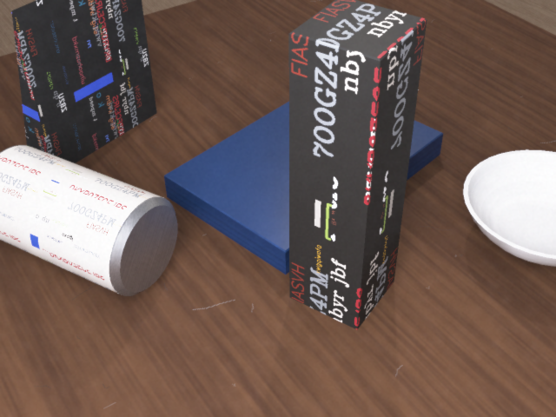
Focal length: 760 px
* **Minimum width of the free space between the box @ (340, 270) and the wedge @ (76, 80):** 21.8 centimetres
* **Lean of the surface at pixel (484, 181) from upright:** 35 degrees
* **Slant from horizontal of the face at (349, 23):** 0 degrees
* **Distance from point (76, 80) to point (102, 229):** 16.5 centimetres
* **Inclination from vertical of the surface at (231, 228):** 0 degrees
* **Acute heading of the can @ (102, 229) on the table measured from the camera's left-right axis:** 30 degrees
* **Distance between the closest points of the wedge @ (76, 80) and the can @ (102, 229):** 3.1 centimetres
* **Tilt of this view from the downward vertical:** 50 degrees
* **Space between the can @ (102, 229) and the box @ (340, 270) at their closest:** 8.1 centimetres
